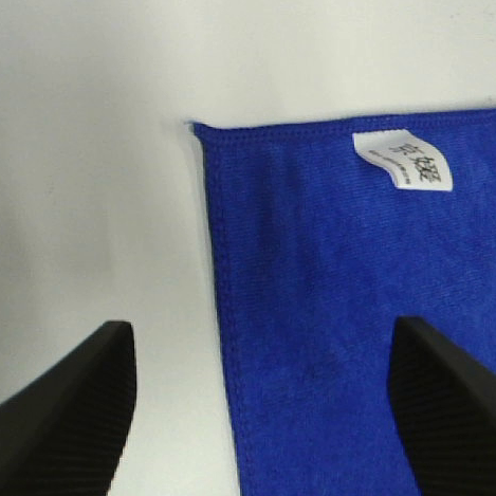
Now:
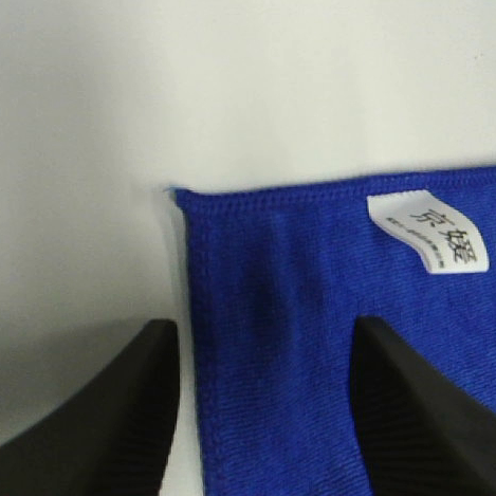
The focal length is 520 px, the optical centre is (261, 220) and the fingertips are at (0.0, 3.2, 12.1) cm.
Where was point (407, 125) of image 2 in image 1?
[389, 75]
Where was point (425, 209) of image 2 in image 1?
[402, 143]
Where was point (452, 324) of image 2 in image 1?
[432, 244]
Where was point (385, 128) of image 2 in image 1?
[369, 77]
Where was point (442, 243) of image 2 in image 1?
[410, 166]
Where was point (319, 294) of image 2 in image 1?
[313, 213]
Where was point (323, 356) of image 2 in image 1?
[317, 263]
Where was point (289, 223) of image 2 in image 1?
[286, 154]
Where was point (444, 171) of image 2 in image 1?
[422, 114]
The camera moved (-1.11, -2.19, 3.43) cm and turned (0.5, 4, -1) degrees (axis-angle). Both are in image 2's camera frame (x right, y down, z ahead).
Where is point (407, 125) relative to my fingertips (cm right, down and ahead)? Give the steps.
Match in image 1: (389, 75)
Lens distortion: small
Without the rotation = (389, 75) rotated by (-0.5, -4, 1) degrees = (353, 84)
Disparity in x = 353 − 407 = -54 px
Pixels from centre = 353 − 261 = 92 px
Depth = (focal length × move right − pixels from centre × move ahead) ÷ disparity = (520 × (-1.11) − 92 × 3.43) ÷ (-54) = (-577.2 − 315.56) ÷ (-54) = -892.76 ÷ (-54) = 16.5 cm
Right of the camera = (x − centre x) × depth ÷ focal length = (407 − 261) × 16.5 ÷ 520 = 4.6 cm
Down from the camera = (y − centre y) × depth ÷ focal length = (125 − 220) × 16.5 ÷ 520 = -3.0 cm
Offset = (right, down, depth) − fingertips = (4.6, -3.0, 16.5) − (0.0, 3.2, 12.1) = (4.6, -6.2, 4.4) cm
Between the fingers? no
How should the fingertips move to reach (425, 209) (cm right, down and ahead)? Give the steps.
Match in image 1: (402, 143)
Lens distortion: small
Without the rotation = (402, 143) rotated by (-0.5, -4, 1) degrees = (365, 151)
Disparity in x = 365 − 425 = -60 px
Pixels from centre = 365 − 261 = 104 px
Depth = (focal length × move right − pixels from centre × move ahead) ÷ disparity = (520 × (-1.11) − 104 × 3.43) ÷ (-60) = (-577.2 − 356.72) ÷ (-60) = -933.92 ÷ (-60) = 15.6 cm
Right of the camera = (x − centre x) × depth ÷ focal length = (425 − 261) × 15.6 ÷ 520 = 4.9 cm
Down from the camera = (y − centre y) × depth ÷ focal length = (209 − 220) × 15.6 ÷ 520 = -0.3 cm
Offset = (right, down, depth) − fingertips = (4.9, -0.3, 15.6) − (0.0, 3.2, 12.1) = (4.9, -3.5, 3.5) cm
Between the fingers? no
